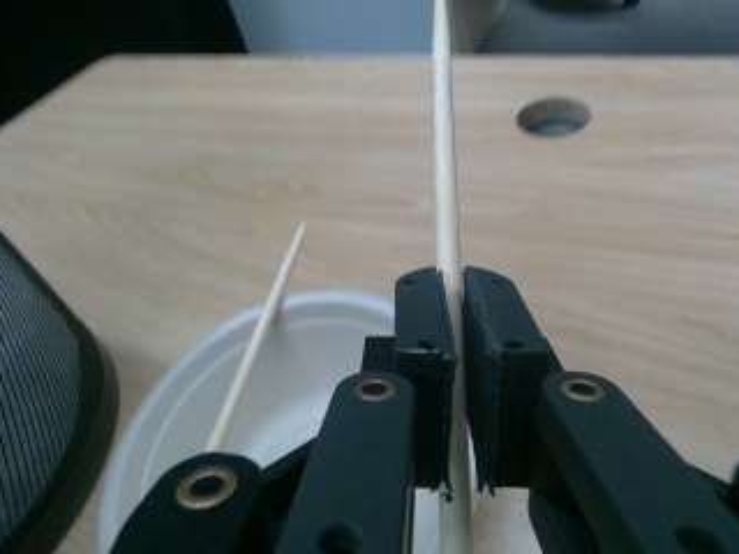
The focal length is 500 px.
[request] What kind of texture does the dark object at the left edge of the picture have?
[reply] It has a fine mesh-like texture.
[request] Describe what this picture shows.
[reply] A black gripper holds a thin wooden stick upright above a light wood-grain table, with a white bowl, another pointed stick and a dark mesh object nearby.
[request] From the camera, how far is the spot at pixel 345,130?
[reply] 0.394 m.
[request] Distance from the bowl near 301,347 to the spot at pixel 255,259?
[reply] 0.109 m.
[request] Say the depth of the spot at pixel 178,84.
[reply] 0.533 m.
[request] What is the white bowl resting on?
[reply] The white bowl is resting on a wooden table.
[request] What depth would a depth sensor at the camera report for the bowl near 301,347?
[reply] 0.224 m.
